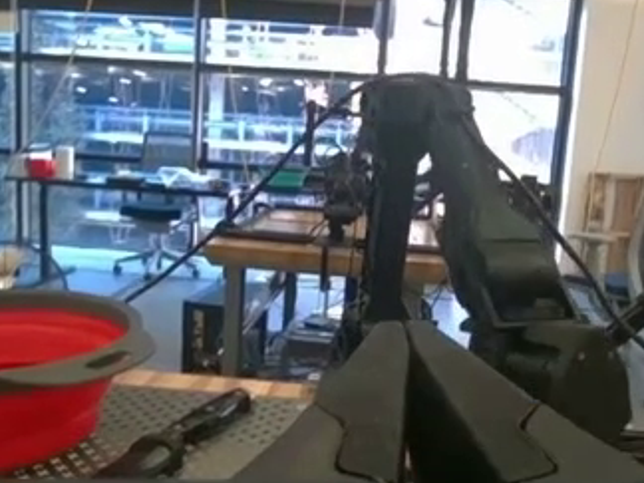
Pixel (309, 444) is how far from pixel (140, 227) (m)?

4.18 m

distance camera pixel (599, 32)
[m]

4.04 m

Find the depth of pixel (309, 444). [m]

0.06 m

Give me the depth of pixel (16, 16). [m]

4.52 m

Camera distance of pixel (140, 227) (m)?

4.09 m

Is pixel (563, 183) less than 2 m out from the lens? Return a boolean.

false

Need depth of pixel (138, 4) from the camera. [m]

4.45 m

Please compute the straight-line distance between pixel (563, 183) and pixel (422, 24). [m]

1.43 m

